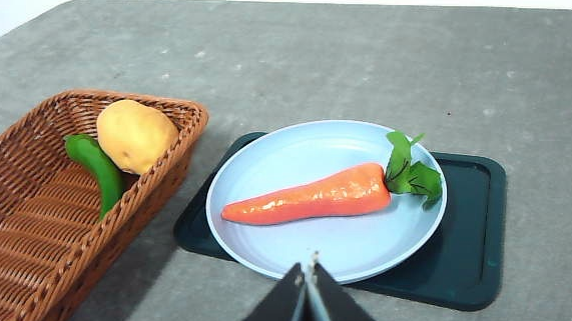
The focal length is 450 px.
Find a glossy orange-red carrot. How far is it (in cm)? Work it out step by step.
Location: (309, 196)
Endpoints: (243, 223), (383, 183)
Span in the image = √((383 − 243)² + (223 − 183)²) = 146 px
Actual span ≈ 11.9 cm
Depth = focal length × actual span ÷ span in the image = 450 × 11.9 ÷ 146 = 36.7 cm
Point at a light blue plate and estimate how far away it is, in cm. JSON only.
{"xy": [269, 166], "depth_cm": 42.3}
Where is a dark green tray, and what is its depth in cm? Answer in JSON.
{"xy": [471, 240], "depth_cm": 34.7}
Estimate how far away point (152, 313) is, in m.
0.34
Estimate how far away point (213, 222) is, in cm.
35.5
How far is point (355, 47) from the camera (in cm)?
61.8
